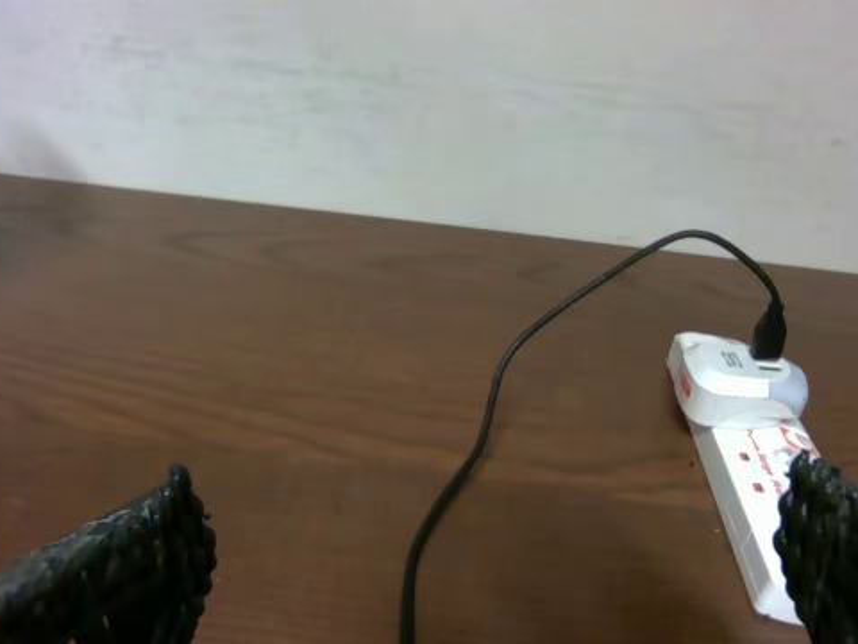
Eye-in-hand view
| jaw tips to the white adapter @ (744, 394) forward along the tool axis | 208 millimeters. |
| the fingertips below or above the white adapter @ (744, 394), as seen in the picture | Below. |
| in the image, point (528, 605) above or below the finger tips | Below. |
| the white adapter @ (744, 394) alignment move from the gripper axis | 146 millimeters right, 103 millimeters down. |
